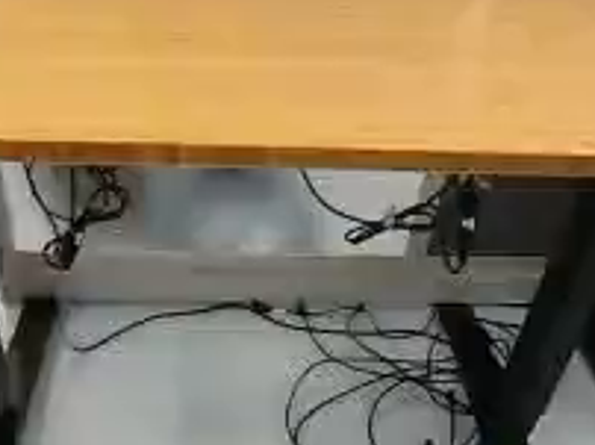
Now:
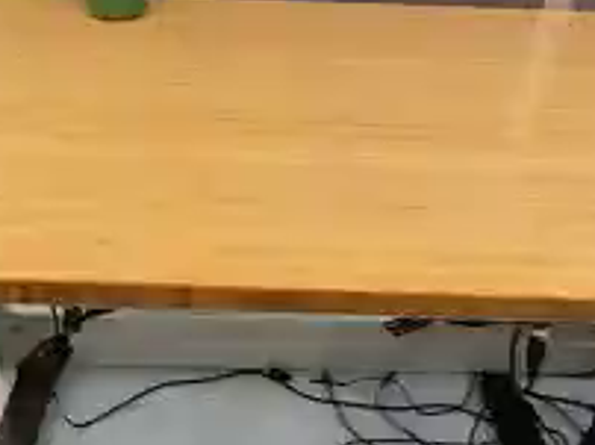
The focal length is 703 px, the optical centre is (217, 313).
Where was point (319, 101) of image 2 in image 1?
[281, 29]
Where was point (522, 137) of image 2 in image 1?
[445, 52]
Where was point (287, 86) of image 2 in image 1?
[255, 19]
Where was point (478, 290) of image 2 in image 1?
[396, 147]
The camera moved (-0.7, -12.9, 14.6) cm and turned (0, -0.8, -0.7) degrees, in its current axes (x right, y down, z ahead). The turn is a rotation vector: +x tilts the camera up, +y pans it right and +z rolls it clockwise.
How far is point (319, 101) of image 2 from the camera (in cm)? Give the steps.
Same point in image 1: (281, 29)
Lens distortion: small
Without the rotation = (281, 29) rotated by (0, 0.8, 0.7) degrees = (294, 29)
Parallax in y = 29 - 101 = -72 px
Pixels from centre = 29 - 313 = -284 px
Depth = (focal length × move down - pixels from centre × move ahead) / parallax = (703 × (-12.9) - (-284) × 14.6) / (-72) = (-9068.7 - (-4146.4)) / (-72) = -4922.3 / (-72) = 68.4 cm
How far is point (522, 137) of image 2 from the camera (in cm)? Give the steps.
Same point in image 1: (445, 52)
Lens distortion: small
Without the rotation = (445, 52) rotated by (0, 0.8, 0.7) degrees = (459, 54)
Parallax in y = 54 - 137 = -83 px
Pixels from centre = 54 - 313 = -259 px
Depth = (focal length × move down - pixels from centre × move ahead) / parallax = (703 × (-12.9) - (-259) × 14.6) / (-83) = (-9068.7 - (-3781.4)) / (-83) = -5287.3 / (-83) = 63.7 cm
